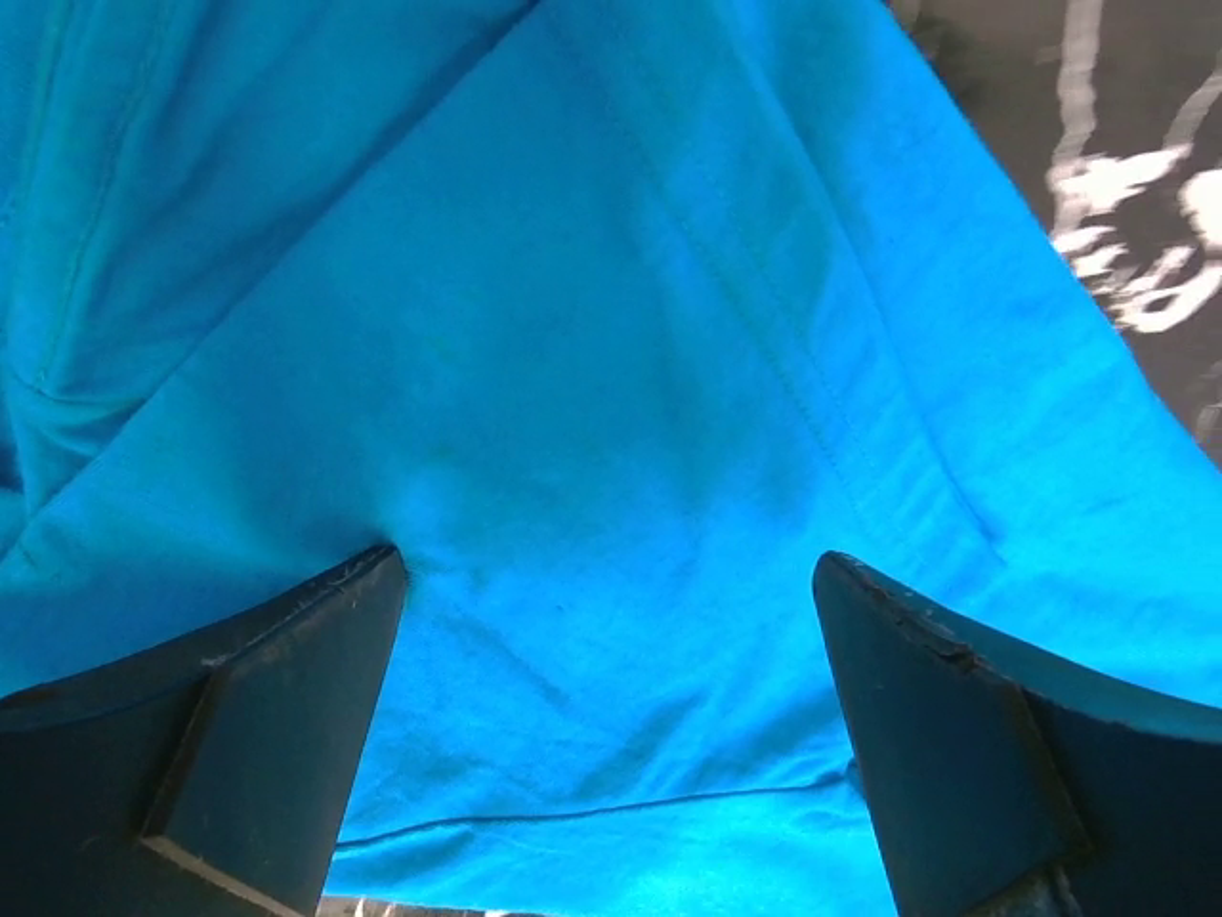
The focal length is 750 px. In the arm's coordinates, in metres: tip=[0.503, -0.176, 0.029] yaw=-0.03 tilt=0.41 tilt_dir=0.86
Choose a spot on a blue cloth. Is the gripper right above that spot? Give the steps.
Blue cloth: pixel (621, 306)
Going straight down, the gripper lands at: (599, 550)
Error right in the image ~ 0.005 m
Error up in the image ~ 0.049 m
Image right, in the arm's axes = (cos(yaw), sin(yaw)) = (cos(-0.03), sin(-0.03)) = (1.000, -0.030)
Image up, in the arm's axes = (-sin(yaw), cos(yaw)) = (0.030, 1.000)
Move = error right * image right + error up * image up = 0.005 * (1.000, -0.030) + 0.049 * (0.030, 1.000) = (0.006, 0.049) m
New position = tip + move = (0.503, -0.176) + (0.006, 0.049) = (0.509, -0.127) m
Length of the move = sqrt(0.006**2 + 0.049**2) = 0.049 m
Lined up (within 0.02 m)? 0.049 >= 0.02, so no
